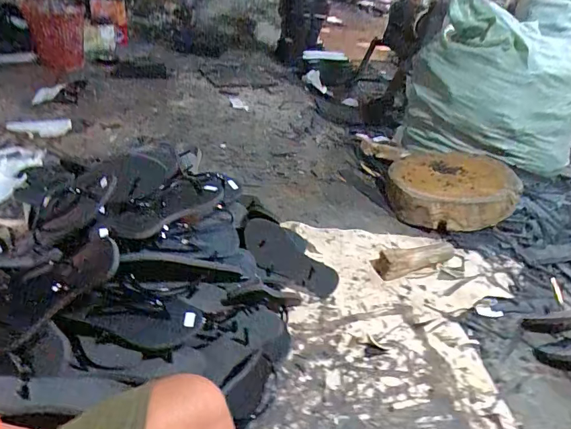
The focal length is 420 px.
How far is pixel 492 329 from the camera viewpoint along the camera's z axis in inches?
35.59

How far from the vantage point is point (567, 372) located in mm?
831

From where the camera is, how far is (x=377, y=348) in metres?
0.820

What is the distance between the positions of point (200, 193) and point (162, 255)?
196mm

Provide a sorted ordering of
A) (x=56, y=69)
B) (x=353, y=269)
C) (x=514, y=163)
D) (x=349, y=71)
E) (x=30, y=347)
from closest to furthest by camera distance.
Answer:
(x=30, y=347) → (x=353, y=269) → (x=514, y=163) → (x=56, y=69) → (x=349, y=71)

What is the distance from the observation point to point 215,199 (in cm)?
80.4

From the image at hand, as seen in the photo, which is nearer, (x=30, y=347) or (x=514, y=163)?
(x=30, y=347)

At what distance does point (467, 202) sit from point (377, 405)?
0.671m

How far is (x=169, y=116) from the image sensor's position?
1.688 meters

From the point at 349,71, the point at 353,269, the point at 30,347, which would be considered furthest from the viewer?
the point at 349,71

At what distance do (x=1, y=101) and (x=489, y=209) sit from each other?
1636 millimetres

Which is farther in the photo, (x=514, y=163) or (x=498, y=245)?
(x=514, y=163)

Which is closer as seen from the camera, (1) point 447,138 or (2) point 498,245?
(2) point 498,245

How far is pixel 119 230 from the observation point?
2.273ft

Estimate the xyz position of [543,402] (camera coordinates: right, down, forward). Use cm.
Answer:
(47.2, 34.3, 77.3)

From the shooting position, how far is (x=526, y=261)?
109.7cm

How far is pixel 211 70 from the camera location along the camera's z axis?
183.6 cm

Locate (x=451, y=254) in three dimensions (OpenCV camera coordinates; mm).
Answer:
(416, 101, 1062)

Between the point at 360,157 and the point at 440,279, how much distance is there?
0.592m

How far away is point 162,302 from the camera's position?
0.646 metres

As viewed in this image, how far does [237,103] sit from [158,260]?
47.52 inches

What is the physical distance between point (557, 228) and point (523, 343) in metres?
0.482

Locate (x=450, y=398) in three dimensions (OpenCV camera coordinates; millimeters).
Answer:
(293, 327, 751)
